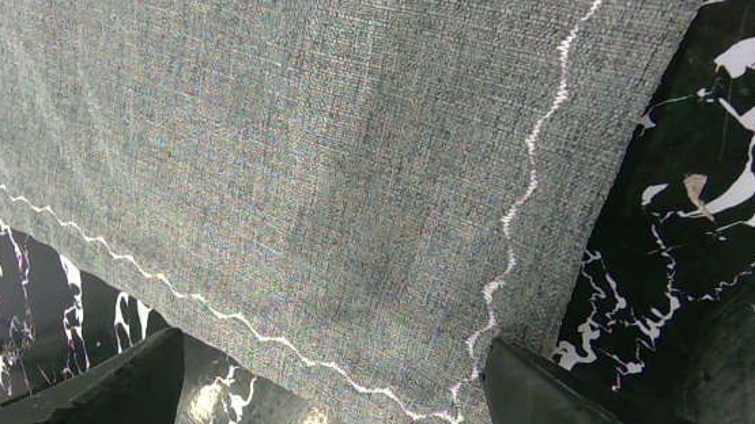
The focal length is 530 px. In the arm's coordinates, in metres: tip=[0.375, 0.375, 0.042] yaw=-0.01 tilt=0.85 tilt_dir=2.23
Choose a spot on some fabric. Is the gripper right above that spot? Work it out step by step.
Fabric: pixel (343, 155)
Spot straight below the gripper: (381, 318)
Error right in the image ≈ -0.013 m
Error up in the image ≈ 0.052 m
Image right, in the arm's axes = (cos(yaw), sin(yaw)) = (cos(-0.01), sin(-0.01)) = (1.000, -0.010)
Image up, in the arm's axes = (-sin(yaw), cos(yaw)) = (0.010, 1.000)
Move = error right × image right + error up × image up = -0.013 × (1.000, -0.010) + 0.052 × (0.010, 1.000) = (-0.012, 0.052) m
New position = tip + move = (0.375, 0.375) + (-0.012, 0.052) = (0.363, 0.427) m
Length of the move = √((-0.012)² + 0.052²) = 0.053 m
Lined up (within 0.02 m)? 0.053 ≥ 0.02, so no
